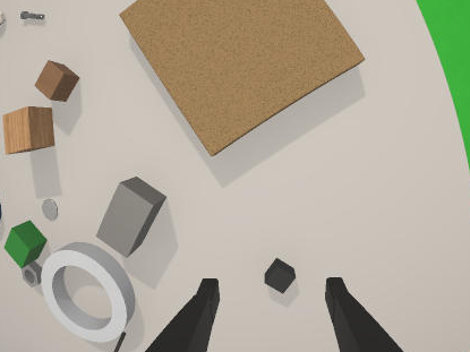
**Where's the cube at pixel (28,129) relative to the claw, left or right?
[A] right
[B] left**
[B] left

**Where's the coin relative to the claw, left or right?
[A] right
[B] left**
[B] left

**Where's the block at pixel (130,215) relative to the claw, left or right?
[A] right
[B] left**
[B] left

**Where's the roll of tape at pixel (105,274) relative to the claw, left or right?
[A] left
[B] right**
[A] left

